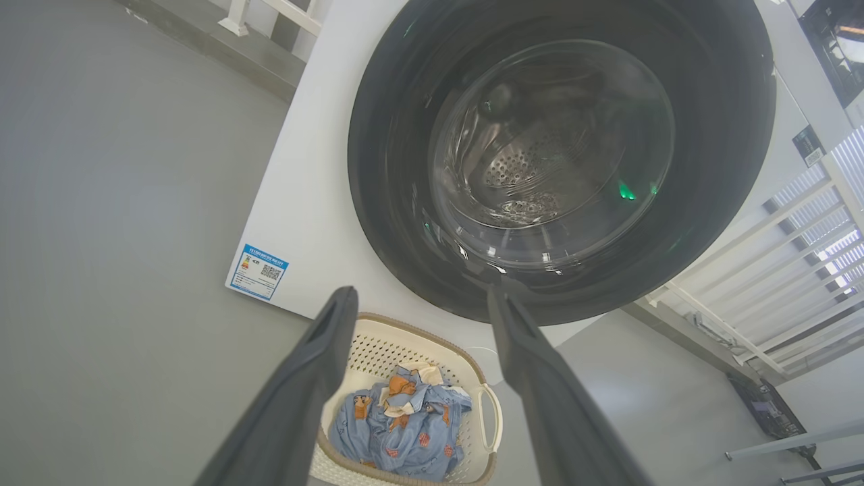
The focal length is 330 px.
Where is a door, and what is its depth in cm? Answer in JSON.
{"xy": [405, 223], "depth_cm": 42.2}
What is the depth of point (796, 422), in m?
1.589
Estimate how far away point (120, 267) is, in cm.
47.4
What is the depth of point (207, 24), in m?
0.970
